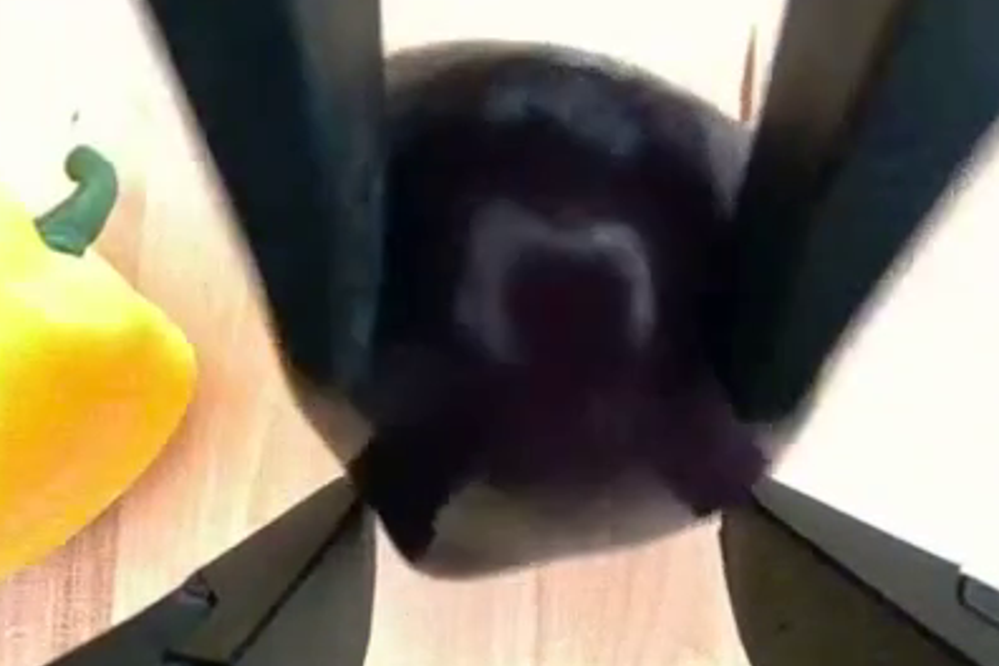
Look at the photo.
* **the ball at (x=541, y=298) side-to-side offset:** left by 5 millimeters
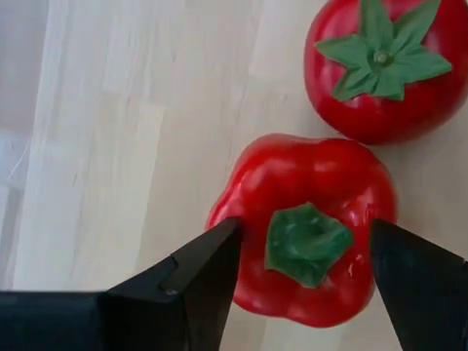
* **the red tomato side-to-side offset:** right by 31 millimeters
